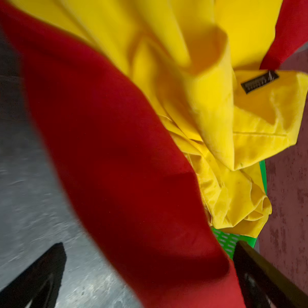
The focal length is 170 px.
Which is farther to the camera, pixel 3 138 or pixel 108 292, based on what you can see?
pixel 108 292

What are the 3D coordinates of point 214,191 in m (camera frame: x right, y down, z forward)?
(0.063, 0.037, 0.184)

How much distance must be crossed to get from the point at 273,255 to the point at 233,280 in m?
0.66

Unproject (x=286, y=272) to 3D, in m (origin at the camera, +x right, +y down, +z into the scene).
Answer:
(0.426, 0.355, 0.571)

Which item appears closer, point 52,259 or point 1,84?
point 52,259

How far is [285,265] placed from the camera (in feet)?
1.88

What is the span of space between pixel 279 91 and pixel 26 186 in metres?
0.25

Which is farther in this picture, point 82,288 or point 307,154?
point 307,154

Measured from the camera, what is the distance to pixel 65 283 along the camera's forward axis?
16.6 cm

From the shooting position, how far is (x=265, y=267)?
0.243ft

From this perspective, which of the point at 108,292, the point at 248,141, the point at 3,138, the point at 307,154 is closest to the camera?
the point at 3,138

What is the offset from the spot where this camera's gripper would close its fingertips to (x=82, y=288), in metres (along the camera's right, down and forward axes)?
(-0.071, 0.080, 0.083)

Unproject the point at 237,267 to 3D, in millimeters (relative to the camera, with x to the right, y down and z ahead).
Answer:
(44, 56, 92)

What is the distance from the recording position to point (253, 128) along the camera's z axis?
0.16m

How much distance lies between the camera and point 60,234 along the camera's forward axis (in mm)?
165

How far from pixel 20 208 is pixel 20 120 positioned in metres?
0.07

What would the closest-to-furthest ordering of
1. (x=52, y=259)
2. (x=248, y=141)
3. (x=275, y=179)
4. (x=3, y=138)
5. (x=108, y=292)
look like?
(x=52, y=259)
(x=3, y=138)
(x=248, y=141)
(x=108, y=292)
(x=275, y=179)

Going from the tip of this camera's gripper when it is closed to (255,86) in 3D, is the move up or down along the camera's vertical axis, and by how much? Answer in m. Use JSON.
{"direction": "up", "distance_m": 0.116}

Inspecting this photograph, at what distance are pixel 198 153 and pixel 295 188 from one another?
0.55m

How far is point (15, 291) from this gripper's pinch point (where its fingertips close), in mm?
57

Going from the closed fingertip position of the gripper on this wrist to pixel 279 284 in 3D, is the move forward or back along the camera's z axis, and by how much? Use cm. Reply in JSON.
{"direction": "back", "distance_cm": 2.8}

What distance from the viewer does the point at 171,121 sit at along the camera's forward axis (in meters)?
0.15

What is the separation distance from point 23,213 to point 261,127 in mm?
223

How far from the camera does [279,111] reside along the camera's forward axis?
16.6cm

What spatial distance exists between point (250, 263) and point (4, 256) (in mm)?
176

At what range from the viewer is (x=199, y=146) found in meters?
0.17

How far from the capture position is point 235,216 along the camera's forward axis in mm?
223
